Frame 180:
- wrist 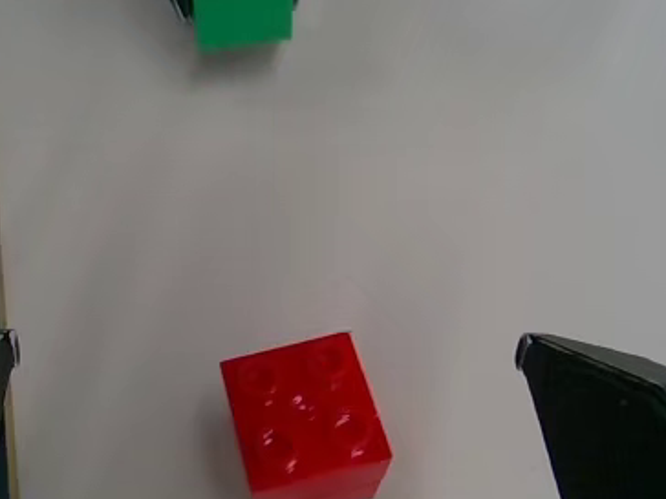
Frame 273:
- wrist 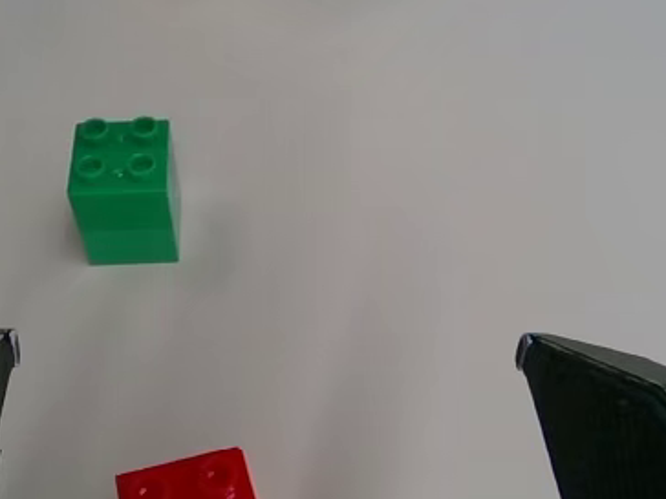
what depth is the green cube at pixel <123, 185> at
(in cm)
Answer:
About 20.9 centimetres
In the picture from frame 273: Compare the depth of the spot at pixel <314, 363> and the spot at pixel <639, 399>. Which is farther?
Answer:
The spot at pixel <314, 363>
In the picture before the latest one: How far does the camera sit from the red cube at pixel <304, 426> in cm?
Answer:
About 15.0 centimetres
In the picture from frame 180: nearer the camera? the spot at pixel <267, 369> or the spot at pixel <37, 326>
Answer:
The spot at pixel <267, 369>
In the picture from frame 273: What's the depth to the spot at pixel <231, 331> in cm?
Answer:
About 22.2 centimetres
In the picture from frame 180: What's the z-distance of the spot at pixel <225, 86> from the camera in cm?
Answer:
About 24.9 centimetres
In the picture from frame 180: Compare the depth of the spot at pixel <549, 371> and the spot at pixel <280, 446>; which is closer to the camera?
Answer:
The spot at pixel <549, 371>
